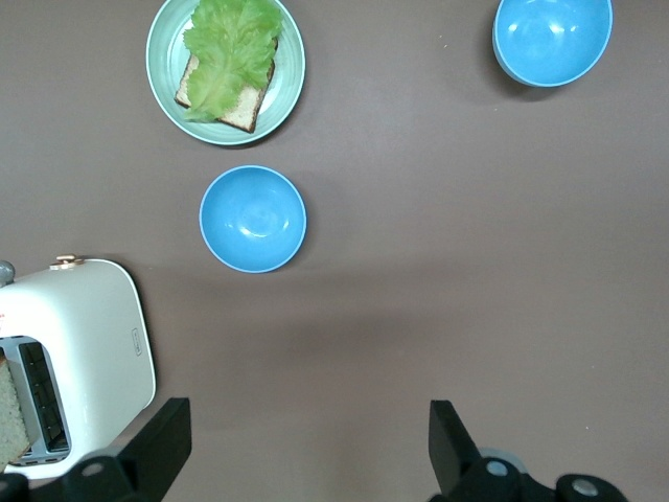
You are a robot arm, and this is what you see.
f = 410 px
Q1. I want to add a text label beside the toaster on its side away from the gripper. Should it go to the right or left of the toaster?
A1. left

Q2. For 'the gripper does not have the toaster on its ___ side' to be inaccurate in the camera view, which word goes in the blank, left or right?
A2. left

